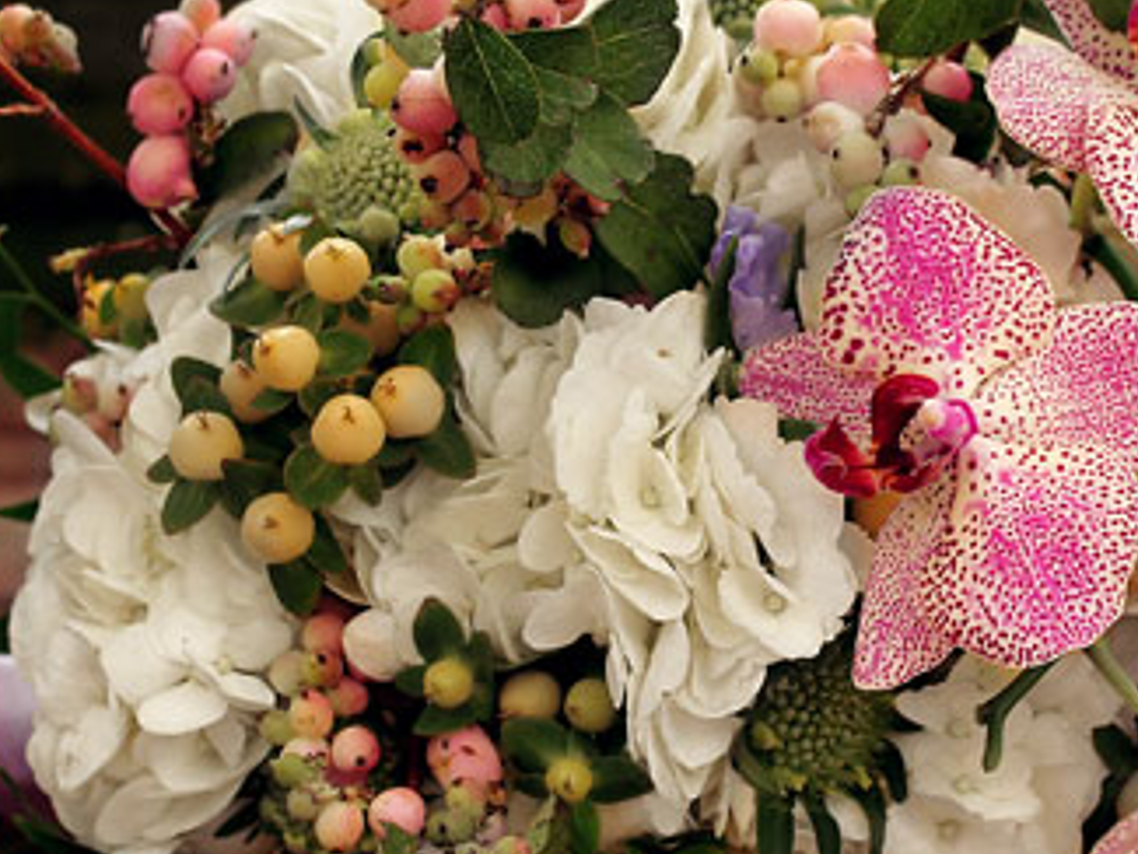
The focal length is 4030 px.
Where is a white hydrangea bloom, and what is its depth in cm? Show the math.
Pixel: (618, 523)
Edges: (456, 348), (765, 670)
Apparent size = √((765 - 456)² + (670 - 348)²) = 446 px
Physical size ≈ 9.4 cm
Distance from the camera = focal length × physical size / apparent size = 4030 × 9.4 / 446 = 84.9 cm
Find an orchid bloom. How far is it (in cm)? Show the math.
Pixel: (978, 435)
Edges: (908, 187), (1045, 659)
Apparent size = √((1045 - 908)² + (659 - 187)²) = 491 px
Physical size ≈ 10.1 cm
Distance from the camera = focal length × physical size / apparent size = 4030 × 10.1 / 491 = 82.9 cm
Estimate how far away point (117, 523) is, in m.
0.89
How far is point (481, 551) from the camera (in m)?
0.87
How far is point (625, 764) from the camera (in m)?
0.86
